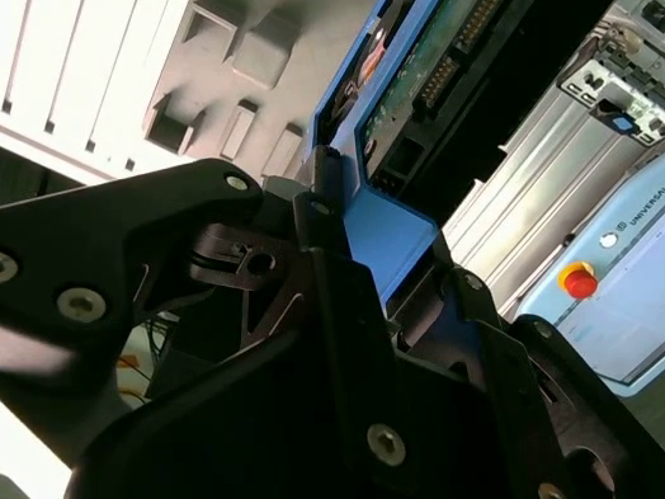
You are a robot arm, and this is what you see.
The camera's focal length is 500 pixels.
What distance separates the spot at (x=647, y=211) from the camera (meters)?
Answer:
0.470m or so.
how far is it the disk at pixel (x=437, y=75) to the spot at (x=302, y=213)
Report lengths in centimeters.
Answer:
About 5.1cm, straight-line.
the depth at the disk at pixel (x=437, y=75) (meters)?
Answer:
It's about 0.126m away.
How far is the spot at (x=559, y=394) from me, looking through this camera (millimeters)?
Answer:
The depth is 108mm.
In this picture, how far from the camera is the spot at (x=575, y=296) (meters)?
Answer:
Roughly 0.500m.
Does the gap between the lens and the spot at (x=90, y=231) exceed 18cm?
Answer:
No.
